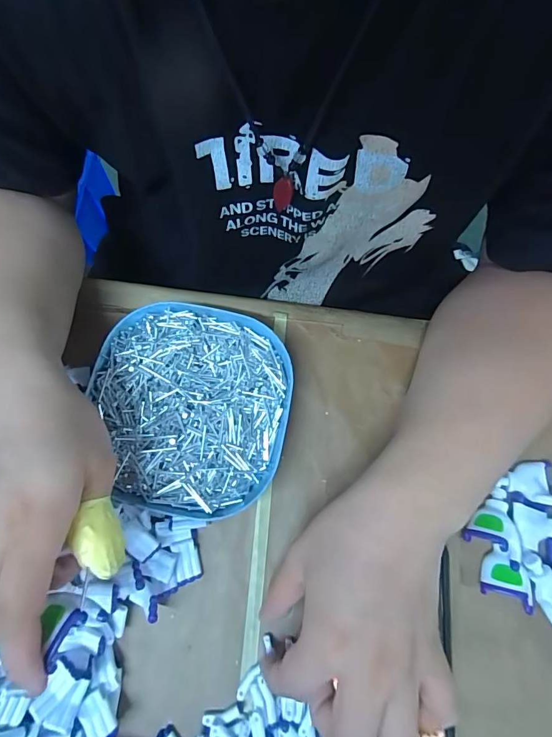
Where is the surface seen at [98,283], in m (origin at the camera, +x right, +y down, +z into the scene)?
(-0.157, -0.076, 0.332)

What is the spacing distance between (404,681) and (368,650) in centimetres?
2.7

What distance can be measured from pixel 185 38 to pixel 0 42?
0.10 metres

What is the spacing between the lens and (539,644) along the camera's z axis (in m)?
0.29

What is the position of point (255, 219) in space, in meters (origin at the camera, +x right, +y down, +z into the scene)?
(-0.017, -0.119, 0.302)

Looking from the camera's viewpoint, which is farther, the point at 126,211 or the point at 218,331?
the point at 126,211

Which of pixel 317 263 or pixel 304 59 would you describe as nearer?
pixel 304 59

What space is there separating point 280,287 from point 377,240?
98mm

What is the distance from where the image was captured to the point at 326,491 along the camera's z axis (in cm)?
29.8

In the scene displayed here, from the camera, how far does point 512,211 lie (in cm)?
24.4

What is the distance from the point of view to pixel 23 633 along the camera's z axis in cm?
18.1

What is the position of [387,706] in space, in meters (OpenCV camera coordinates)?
(0.053, 0.164, 0.219)

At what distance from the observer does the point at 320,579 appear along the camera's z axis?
225 millimetres

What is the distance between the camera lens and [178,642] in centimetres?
27.5

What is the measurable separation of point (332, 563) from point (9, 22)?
0.32 metres

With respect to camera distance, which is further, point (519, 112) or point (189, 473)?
point (189, 473)

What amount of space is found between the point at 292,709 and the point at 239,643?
0.04 meters

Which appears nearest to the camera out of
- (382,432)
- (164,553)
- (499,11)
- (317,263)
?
(499,11)

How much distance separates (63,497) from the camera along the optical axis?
19.7 centimetres

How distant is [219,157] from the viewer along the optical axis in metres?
0.25

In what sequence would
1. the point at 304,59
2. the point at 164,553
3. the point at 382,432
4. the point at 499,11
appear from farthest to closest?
the point at 382,432
the point at 164,553
the point at 304,59
the point at 499,11

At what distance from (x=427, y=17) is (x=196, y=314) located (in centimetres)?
21.6

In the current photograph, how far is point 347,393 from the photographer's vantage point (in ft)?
1.03
